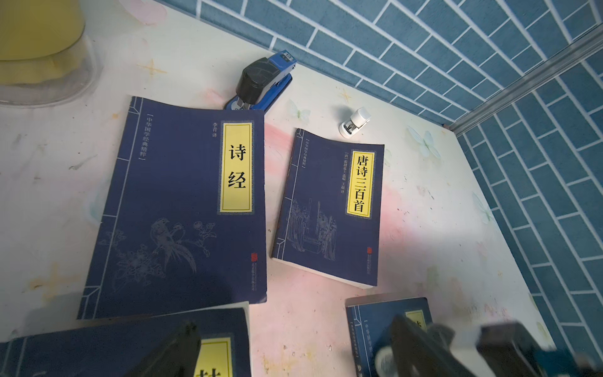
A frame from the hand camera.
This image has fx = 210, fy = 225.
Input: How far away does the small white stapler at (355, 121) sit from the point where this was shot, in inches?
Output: 13.2in
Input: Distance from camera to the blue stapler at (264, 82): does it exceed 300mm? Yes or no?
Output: No
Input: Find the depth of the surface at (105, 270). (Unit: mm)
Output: 151mm
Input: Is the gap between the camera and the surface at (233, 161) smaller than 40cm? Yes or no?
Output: Yes
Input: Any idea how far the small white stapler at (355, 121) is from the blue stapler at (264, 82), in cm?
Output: 16.9cm
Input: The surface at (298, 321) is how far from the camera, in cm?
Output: 21.2cm
